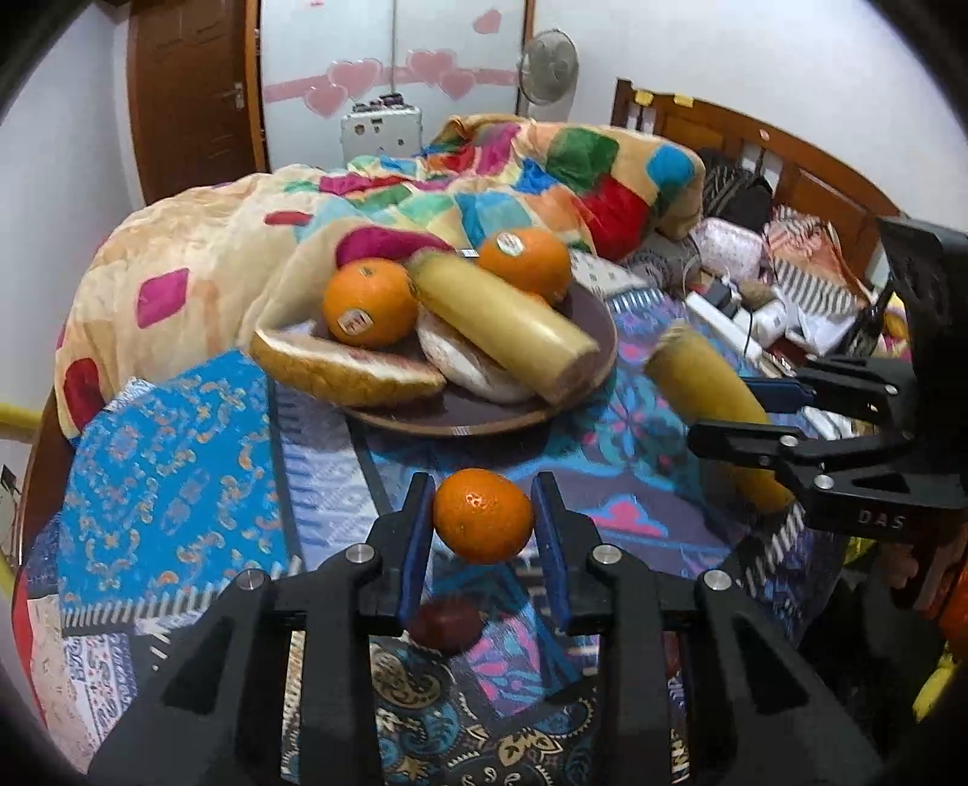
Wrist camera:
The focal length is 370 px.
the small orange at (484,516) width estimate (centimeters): 3
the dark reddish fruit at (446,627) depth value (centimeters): 11
